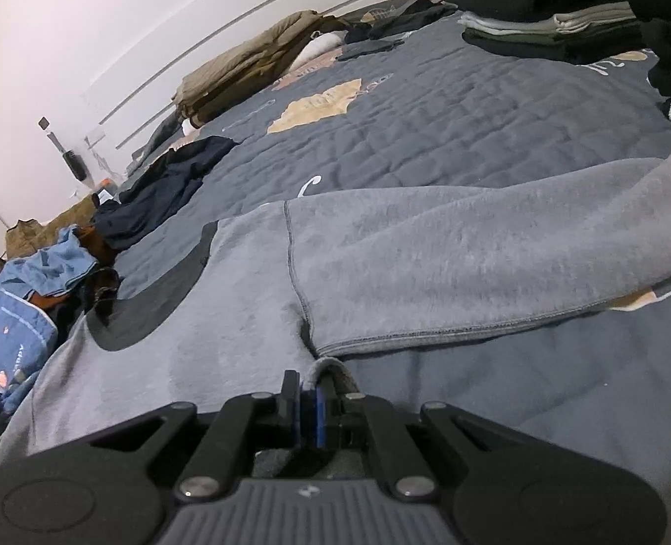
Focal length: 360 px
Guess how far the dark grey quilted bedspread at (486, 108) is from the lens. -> The estimated depth of the dark grey quilted bedspread at (486, 108) from the camera is 35.8 cm.
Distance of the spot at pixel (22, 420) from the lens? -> The depth of the spot at pixel (22, 420) is 30.2 cm.
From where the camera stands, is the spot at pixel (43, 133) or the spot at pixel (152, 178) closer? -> Comparing the spot at pixel (43, 133) and the spot at pixel (152, 178), the smaller distance from the camera belongs to the spot at pixel (152, 178).
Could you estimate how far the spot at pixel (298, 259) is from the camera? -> The spot at pixel (298, 259) sits 30.9 cm from the camera.
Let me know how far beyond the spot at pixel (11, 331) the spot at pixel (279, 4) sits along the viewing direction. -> From the viewpoint, the spot at pixel (279, 4) is farther than the spot at pixel (11, 331) by approximately 77.3 cm.
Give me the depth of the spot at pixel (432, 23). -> Measured from the camera, the spot at pixel (432, 23) is 85.3 cm away.
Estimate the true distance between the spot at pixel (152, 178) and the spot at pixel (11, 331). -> The distance of the spot at pixel (152, 178) from the spot at pixel (11, 331) is about 48.9 cm.
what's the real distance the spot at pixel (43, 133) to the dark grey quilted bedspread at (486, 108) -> The distance from the spot at pixel (43, 133) to the dark grey quilted bedspread at (486, 108) is 218.7 cm.
